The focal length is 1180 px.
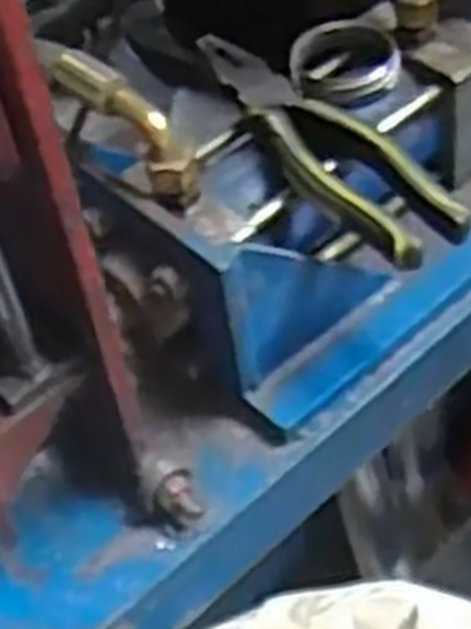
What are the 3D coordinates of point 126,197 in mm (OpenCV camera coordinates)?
(-51, -55, 560)

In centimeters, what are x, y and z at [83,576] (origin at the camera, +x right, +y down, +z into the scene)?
(-7.0, 12.1, 55.6)

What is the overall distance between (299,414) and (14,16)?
0.278 metres

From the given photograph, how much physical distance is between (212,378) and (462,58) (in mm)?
217

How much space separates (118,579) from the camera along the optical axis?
0.552 m

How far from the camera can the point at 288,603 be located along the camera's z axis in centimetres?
55.7

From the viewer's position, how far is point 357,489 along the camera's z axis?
945 millimetres

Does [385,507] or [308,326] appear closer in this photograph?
[308,326]

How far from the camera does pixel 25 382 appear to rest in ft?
1.648

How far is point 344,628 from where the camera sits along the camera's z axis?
0.546 meters

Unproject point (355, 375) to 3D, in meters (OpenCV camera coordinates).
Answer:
(0.062, 0.031, 0.606)

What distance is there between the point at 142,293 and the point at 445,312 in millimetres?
172

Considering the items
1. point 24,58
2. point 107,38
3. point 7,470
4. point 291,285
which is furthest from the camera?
point 107,38

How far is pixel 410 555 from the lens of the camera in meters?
0.974

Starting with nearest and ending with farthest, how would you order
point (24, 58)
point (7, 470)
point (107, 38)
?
1. point (24, 58)
2. point (7, 470)
3. point (107, 38)

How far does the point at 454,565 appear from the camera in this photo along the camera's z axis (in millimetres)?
942

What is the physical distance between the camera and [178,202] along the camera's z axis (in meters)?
0.566

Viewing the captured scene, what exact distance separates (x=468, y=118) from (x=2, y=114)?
318 millimetres

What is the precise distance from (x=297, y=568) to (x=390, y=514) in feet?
0.281

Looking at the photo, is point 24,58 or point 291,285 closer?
point 24,58

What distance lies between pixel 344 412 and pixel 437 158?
0.513 ft

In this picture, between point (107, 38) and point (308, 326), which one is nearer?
point (308, 326)

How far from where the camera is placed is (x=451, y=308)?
63.3 cm
